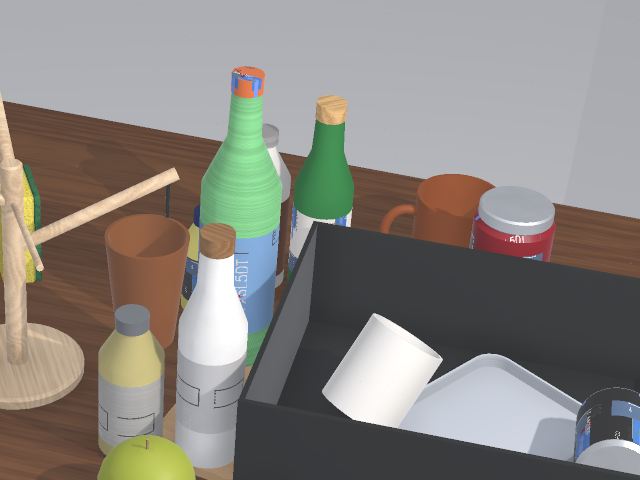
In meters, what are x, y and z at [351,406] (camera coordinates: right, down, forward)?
(0.028, 0.149, 1.380)

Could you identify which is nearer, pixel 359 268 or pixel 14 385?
pixel 14 385

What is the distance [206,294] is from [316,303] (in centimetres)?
28.6

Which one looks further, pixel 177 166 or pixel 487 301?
pixel 177 166

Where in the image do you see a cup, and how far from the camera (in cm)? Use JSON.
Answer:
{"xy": [148, 274], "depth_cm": 139.2}

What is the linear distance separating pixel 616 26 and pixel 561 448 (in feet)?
9.014

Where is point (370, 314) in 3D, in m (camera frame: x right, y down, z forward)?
(0.051, 0.075, 1.562)

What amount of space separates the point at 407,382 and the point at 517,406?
0.155 meters

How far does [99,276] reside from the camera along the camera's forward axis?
1626mm

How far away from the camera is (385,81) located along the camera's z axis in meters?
3.640

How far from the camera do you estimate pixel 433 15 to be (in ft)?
13.085

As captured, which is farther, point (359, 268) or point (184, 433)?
point (359, 268)

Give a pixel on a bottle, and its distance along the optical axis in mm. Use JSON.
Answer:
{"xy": [247, 203], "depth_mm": 1411}

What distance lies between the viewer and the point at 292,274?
4.725 ft

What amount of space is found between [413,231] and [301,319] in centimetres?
18.9

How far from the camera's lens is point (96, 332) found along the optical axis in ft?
5.058

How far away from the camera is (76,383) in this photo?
57.48 inches

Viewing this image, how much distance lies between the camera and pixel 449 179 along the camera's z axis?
5.468 feet

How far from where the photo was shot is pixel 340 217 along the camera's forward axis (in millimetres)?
1543
